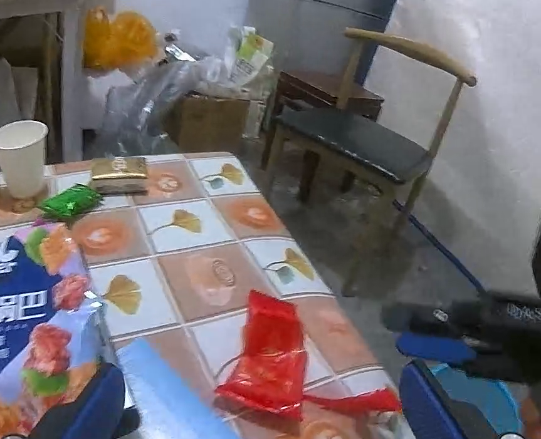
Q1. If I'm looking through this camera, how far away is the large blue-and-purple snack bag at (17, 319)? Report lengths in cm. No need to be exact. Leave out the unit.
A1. 18

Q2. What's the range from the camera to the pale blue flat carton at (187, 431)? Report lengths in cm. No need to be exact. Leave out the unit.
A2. 21

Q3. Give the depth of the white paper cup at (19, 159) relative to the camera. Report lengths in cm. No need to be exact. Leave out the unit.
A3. 39

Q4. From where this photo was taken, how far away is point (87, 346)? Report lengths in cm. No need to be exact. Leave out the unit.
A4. 19

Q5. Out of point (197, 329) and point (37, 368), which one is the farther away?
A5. point (197, 329)

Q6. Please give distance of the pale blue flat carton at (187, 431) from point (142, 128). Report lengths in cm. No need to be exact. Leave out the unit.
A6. 120

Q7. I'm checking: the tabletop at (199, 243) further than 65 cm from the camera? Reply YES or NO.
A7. NO

